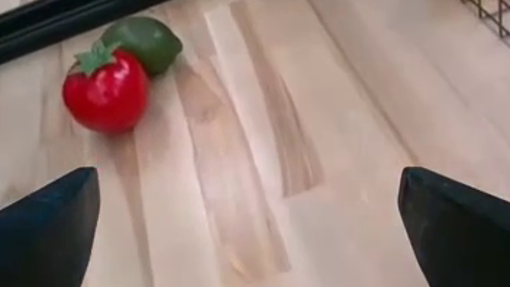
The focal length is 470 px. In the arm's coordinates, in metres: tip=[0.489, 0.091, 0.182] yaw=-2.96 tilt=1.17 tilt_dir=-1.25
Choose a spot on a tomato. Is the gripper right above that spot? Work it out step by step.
Tomato: pixel (105, 92)
Spot straight below the gripper: below the picture
Gap right in the picture ~ -0.137 m
Gap up in the picture ~ 0.204 m
Picture right, in the arm's axes = (cos(yaw), sin(yaw)) = (cos(-2.96), sin(-2.96)) = (-0.984, -0.181)
Picture up, in the arm's axes = (-sin(yaw), cos(yaw)) = (0.181, -0.984)
Move = gap right * picture right + gap up * picture up = -0.137 * (-0.984, -0.181) + 0.204 * (0.181, -0.984) = (0.172, -0.176) m
Goal = tip + move = (0.489, 0.091) + (0.172, -0.176) = (0.661, -0.085) m
Length of the move = sqrt(0.172**2 + (-0.176)**2) = 0.246 m
Lined up (within 0.02 m)? 0.246 >= 0.02, so no
